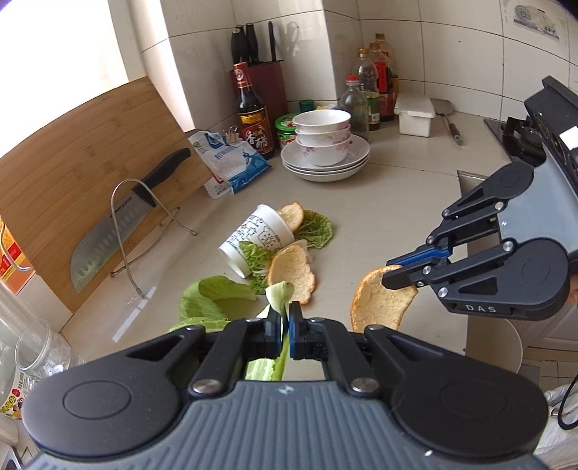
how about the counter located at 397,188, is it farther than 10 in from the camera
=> Yes
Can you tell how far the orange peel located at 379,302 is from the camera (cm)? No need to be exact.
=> 21 cm, roughly.
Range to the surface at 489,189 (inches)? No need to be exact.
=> It's roughly 6 in from the lens.
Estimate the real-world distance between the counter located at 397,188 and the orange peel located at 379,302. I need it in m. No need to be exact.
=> Roughly 0.32 m.
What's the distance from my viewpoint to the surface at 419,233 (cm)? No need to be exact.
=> It's about 37 cm away.
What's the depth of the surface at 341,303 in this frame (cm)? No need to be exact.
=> Around 31 cm.
